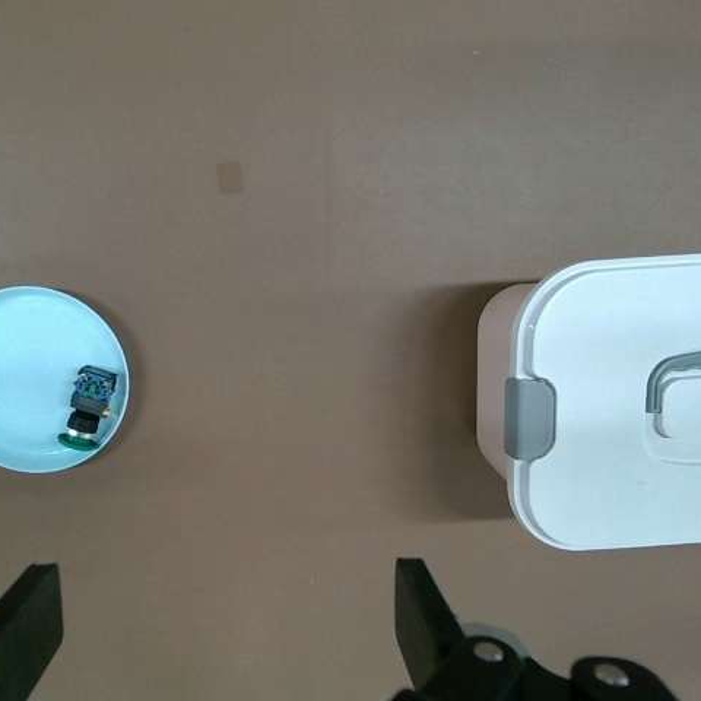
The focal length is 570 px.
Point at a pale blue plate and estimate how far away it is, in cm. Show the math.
Location: (10, 357)
Endpoints: (31, 286), (31, 472)
Span in pixels = 472 - 286 = 186 px
Actual span: about 18.5 cm
Depth = focal length * actual span / span in pixels = 570 * 18.5 / 186 = 56.7 cm
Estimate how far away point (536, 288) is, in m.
0.429
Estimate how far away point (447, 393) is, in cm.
59.1
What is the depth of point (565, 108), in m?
0.553
